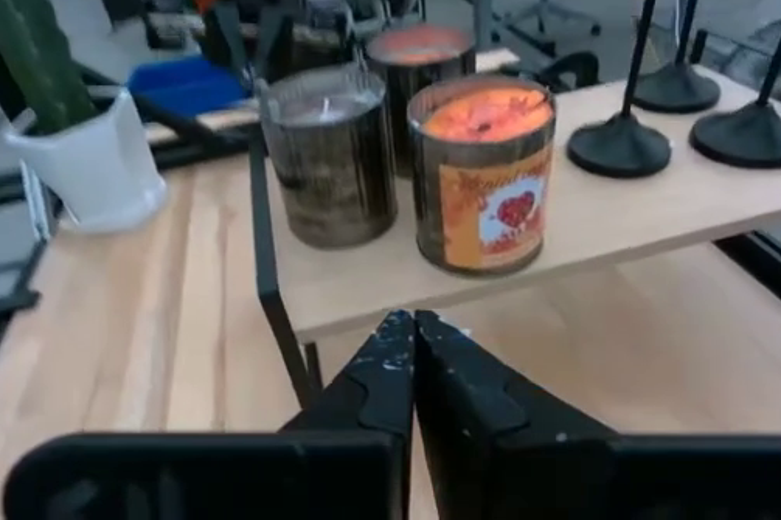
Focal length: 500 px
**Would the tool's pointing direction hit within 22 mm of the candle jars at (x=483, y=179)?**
nope

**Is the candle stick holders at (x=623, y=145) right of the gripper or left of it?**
For the candle stick holders at (x=623, y=145), it's right.

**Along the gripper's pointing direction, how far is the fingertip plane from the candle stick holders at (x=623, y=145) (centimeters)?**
Looks like 24.9 cm.

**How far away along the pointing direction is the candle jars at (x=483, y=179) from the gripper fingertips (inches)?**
It's 5.8 in.

